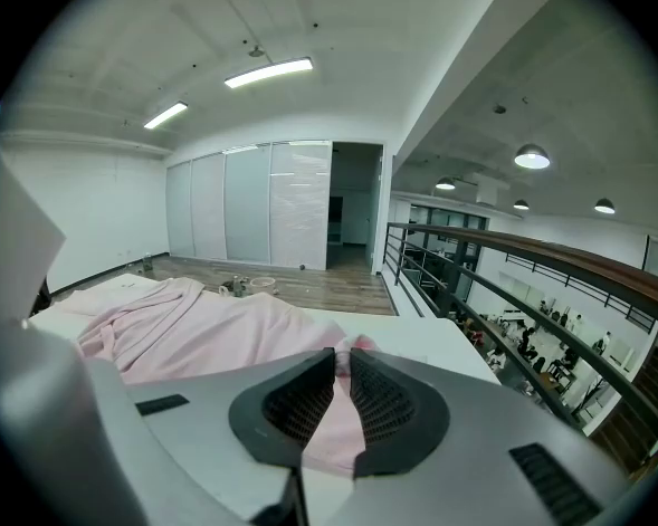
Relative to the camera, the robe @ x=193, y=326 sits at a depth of 10 inches.
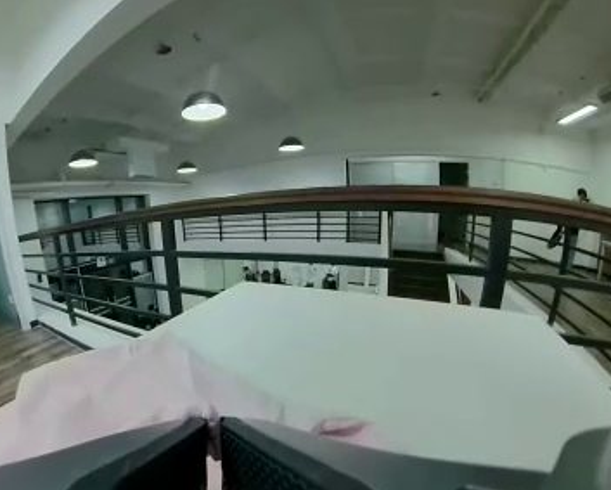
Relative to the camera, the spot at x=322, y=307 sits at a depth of 18 inches.
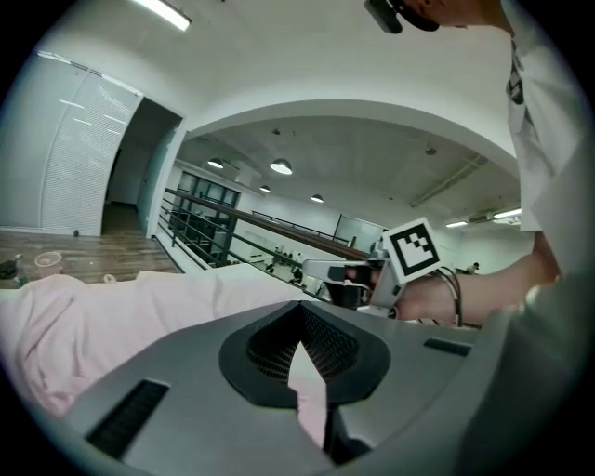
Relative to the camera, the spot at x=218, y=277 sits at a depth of 19 inches.
